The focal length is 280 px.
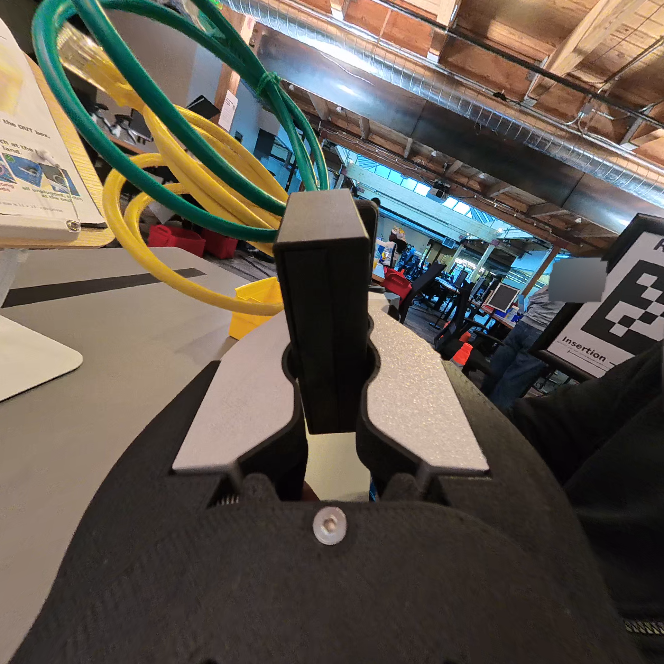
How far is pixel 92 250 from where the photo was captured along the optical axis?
0.661m

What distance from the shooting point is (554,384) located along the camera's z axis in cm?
397.4

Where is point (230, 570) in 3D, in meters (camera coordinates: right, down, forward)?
(-0.016, 0.037, 0.044)

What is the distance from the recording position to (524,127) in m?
3.170

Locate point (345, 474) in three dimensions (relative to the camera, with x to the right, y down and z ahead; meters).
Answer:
(0.018, 0.196, 0.382)

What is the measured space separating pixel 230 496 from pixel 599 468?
1.193 ft

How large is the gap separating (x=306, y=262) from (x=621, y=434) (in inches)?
14.64

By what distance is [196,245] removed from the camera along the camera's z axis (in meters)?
2.806

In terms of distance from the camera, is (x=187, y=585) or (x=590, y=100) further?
(x=590, y=100)

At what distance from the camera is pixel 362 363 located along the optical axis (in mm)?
97

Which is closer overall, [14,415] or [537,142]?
[14,415]

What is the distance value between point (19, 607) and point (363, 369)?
280 mm

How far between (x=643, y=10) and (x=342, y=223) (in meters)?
4.230

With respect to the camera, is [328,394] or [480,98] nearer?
[328,394]

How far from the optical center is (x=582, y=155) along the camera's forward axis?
3.158 metres

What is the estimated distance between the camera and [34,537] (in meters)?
0.209

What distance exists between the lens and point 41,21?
9.3 cm
